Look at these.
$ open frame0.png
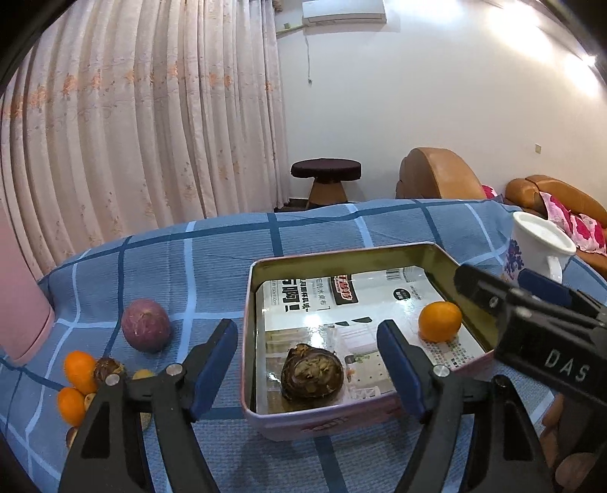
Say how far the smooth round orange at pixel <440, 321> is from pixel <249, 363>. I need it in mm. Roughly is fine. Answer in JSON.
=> {"value_mm": 148}
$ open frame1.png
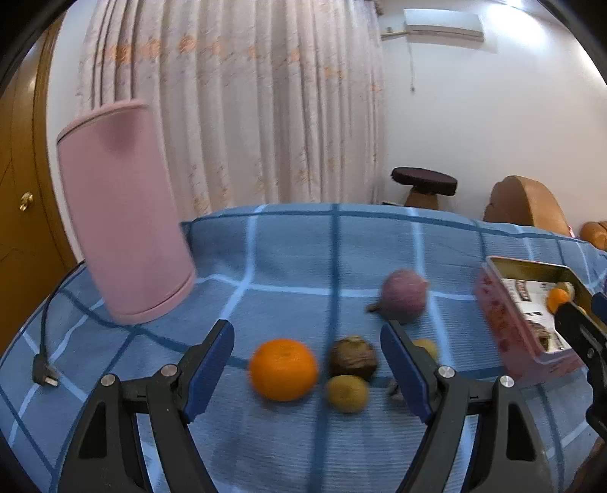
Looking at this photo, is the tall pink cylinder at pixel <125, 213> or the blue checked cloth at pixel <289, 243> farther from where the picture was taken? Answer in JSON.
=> {"value": "blue checked cloth"}
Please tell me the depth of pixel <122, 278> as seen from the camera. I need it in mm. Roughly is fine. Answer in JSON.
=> {"value_mm": 184}
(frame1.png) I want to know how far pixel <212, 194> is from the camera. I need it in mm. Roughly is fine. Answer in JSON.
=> {"value_mm": 952}
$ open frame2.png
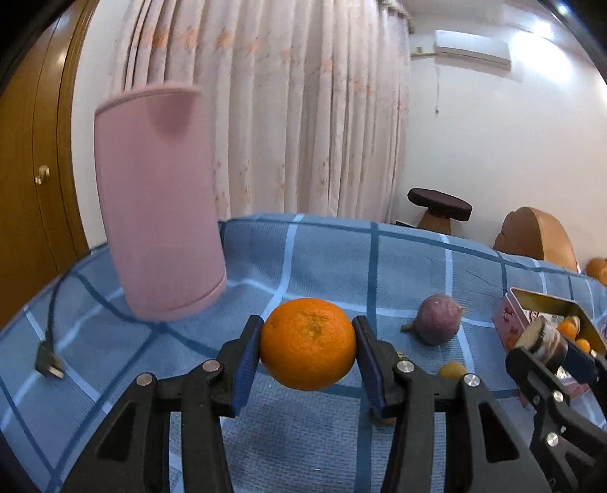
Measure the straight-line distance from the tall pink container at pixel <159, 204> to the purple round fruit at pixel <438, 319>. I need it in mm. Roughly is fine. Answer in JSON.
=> {"value_mm": 265}
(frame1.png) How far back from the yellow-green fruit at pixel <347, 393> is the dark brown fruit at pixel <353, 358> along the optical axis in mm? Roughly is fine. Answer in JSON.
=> {"value_mm": 24}
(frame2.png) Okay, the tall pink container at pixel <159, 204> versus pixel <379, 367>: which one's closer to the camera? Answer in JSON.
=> {"value": "pixel <379, 367>"}
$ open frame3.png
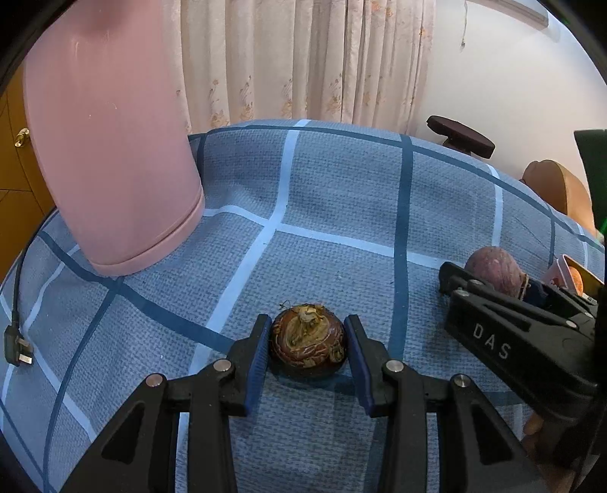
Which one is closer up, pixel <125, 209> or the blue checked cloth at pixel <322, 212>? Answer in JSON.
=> {"value": "pixel <125, 209>"}
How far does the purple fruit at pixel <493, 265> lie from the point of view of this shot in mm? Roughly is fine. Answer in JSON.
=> {"value_mm": 112}
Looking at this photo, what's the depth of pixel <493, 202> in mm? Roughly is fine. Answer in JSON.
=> {"value_mm": 167}
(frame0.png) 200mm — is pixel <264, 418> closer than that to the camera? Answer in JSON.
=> {"value": true}
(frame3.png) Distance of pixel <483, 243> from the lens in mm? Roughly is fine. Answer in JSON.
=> {"value_mm": 170}
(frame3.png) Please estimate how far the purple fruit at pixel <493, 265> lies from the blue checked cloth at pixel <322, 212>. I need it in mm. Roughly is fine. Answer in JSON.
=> {"value_mm": 138}
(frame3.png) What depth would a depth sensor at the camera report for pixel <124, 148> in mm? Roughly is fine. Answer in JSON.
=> {"value_mm": 101}
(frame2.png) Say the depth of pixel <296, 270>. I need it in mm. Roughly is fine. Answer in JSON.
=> {"value_mm": 286}
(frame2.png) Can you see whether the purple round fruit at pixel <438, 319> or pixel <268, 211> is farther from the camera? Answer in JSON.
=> {"value": "pixel <268, 211>"}
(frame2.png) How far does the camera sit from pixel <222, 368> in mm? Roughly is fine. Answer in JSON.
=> {"value_mm": 72}
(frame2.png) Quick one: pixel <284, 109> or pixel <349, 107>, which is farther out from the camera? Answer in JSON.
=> {"value": "pixel <349, 107>"}
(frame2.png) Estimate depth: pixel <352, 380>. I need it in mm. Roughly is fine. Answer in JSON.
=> {"value_mm": 170}
